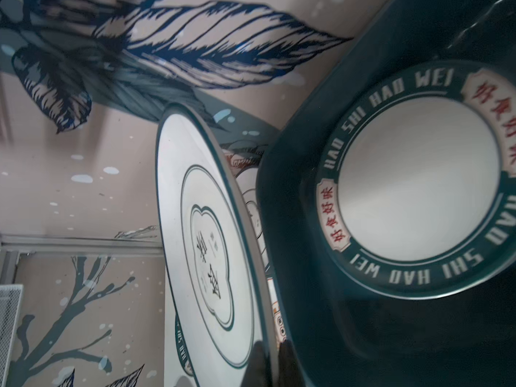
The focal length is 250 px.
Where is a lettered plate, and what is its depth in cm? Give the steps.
Position in the image: (437, 168)
Opposite edges: (388, 77), (482, 281)
Size in pixels = sqrt((482 - 388)^2 + (281 - 77)^2) = 225 px
Real size: about 17.1 cm
Depth = focal length * real size / size in pixels = 250 * 17.1 / 225 = 19.0 cm
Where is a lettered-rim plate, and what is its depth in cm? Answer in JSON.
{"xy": [471, 83], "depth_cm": 17.6}
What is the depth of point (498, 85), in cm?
16.4
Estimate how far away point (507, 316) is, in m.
0.169
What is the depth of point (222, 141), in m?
0.382
